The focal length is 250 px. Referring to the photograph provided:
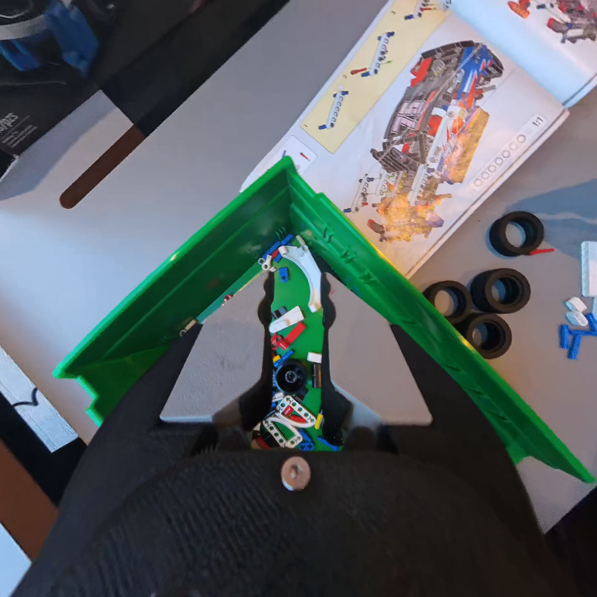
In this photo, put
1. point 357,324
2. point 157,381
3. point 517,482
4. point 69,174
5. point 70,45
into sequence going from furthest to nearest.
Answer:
point 69,174
point 70,45
point 357,324
point 157,381
point 517,482

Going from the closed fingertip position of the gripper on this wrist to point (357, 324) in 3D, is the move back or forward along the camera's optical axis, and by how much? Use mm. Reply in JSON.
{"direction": "back", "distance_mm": 58}

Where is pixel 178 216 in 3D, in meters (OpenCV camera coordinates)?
(-0.129, -0.088, 0.270)

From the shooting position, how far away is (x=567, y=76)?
22.9 cm

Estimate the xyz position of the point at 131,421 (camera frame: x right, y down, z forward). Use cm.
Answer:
(-4.2, 3.1, 6.3)

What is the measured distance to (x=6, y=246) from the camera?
0.27m

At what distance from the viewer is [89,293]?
271 mm

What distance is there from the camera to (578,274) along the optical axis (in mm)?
253

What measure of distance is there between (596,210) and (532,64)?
6.12 inches

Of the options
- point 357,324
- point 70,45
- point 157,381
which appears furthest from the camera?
point 70,45

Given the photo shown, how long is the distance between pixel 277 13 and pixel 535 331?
43.0 cm

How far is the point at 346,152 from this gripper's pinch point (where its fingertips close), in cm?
17.1

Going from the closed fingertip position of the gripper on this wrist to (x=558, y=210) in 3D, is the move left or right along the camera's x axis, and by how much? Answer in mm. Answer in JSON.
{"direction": "right", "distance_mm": 265}

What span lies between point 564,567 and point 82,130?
2.244 feet

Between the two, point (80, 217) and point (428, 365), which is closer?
point (428, 365)

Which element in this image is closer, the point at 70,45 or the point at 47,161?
the point at 70,45

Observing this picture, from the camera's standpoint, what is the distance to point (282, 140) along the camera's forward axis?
0.850 ft

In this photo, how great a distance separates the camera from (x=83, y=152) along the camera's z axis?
0.27 m

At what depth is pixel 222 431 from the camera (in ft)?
0.20

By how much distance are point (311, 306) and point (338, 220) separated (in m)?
0.10

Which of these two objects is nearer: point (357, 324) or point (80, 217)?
point (357, 324)

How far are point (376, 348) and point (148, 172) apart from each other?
0.31 m

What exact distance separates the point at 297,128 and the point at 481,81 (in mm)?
171

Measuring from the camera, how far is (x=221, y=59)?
0.898ft

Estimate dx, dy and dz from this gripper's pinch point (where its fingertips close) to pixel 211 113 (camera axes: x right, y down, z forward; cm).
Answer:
(-9.3, -18.5, 11.8)

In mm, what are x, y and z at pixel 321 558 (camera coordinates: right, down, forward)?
(4, 41, 40)

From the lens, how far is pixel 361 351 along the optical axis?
8.3 cm
